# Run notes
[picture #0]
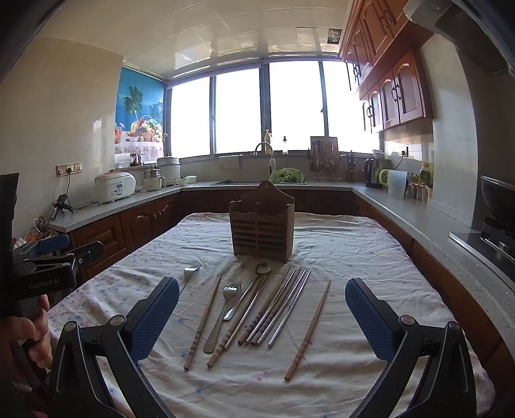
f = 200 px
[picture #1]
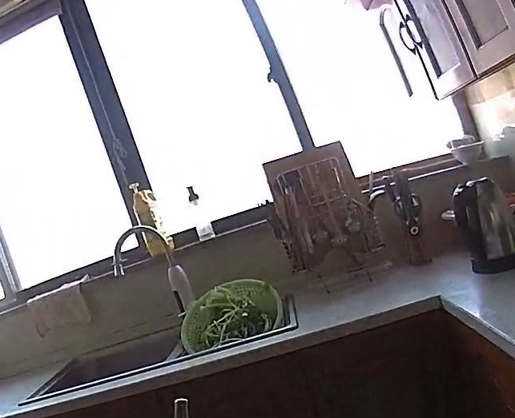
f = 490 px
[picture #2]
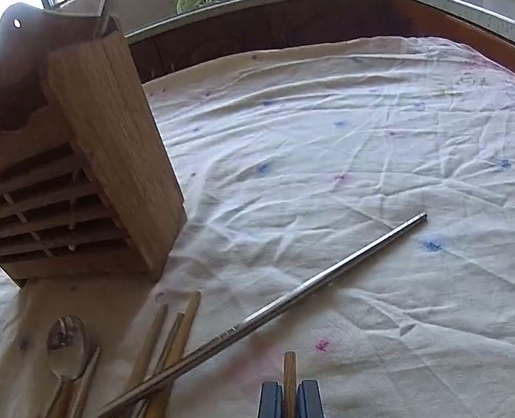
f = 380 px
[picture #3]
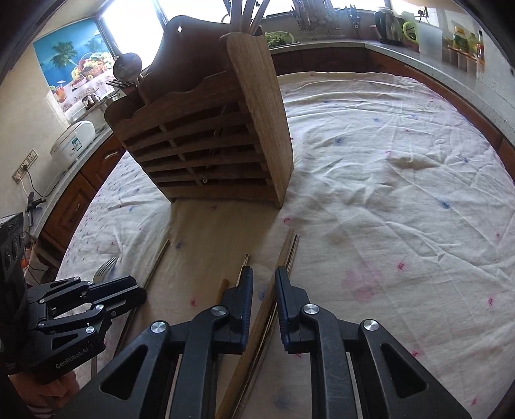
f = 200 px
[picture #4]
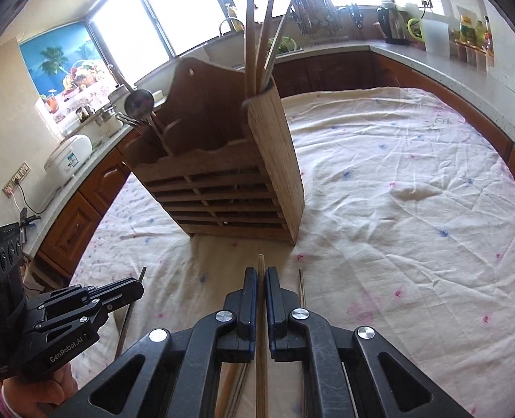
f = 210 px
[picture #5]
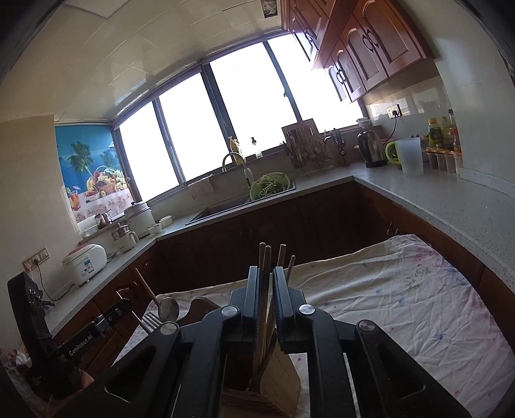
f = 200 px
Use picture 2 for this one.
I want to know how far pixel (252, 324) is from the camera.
6.6 inches
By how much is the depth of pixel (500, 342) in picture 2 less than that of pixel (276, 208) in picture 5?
40.7 inches
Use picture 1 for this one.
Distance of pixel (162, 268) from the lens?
65.2 inches
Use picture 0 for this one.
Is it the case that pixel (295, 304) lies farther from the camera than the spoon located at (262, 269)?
no
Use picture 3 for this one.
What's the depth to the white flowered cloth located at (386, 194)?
5.7 inches
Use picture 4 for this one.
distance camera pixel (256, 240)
8.8 inches
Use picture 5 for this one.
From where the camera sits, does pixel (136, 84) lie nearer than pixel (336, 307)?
no
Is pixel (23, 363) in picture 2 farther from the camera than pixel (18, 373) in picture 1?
no
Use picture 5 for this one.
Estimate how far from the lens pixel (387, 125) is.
48.6 inches
